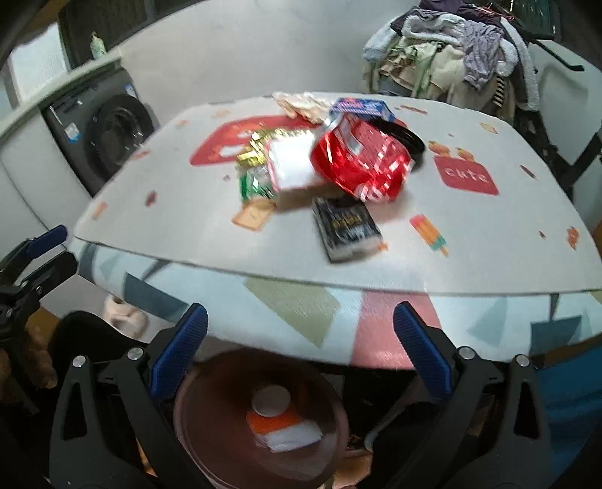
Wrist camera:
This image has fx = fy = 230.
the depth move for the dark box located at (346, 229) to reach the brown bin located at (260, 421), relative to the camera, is farther
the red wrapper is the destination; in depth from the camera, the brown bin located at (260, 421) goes closer
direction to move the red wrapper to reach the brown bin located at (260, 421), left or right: left
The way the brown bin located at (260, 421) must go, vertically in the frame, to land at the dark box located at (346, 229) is up.
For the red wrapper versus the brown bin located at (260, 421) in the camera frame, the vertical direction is up.
